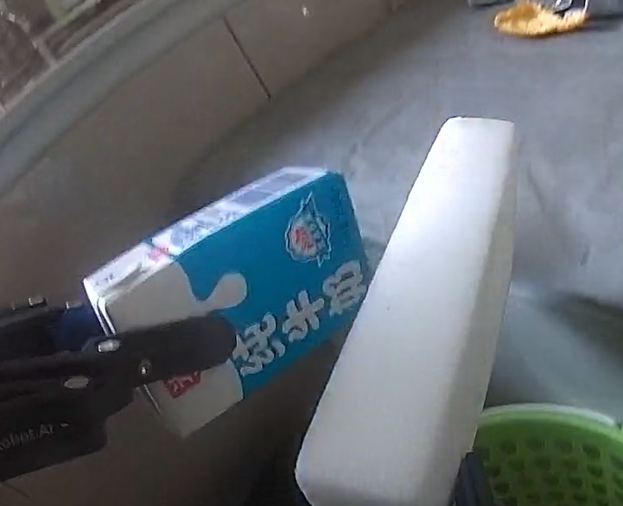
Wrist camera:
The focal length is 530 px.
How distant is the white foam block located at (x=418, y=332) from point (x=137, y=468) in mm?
480 mm.
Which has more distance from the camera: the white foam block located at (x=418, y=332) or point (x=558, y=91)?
Point (x=558, y=91).
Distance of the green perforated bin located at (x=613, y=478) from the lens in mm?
294 mm.
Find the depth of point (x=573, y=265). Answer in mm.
183 mm.
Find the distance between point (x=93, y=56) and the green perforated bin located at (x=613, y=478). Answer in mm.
517 mm.
